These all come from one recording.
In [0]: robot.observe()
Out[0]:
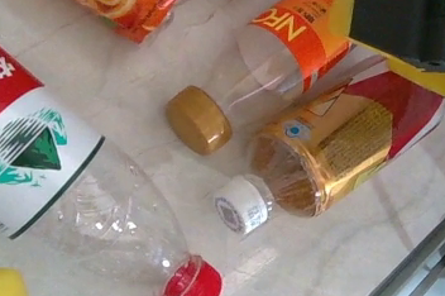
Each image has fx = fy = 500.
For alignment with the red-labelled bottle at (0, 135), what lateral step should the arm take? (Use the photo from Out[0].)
left by 11.2 centimetres
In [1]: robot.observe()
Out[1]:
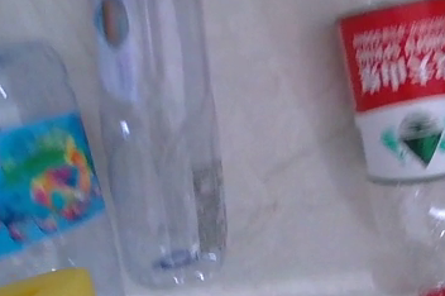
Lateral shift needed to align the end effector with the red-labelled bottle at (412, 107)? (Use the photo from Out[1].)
right by 6.9 centimetres
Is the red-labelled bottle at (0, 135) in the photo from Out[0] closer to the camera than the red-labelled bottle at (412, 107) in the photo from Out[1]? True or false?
true
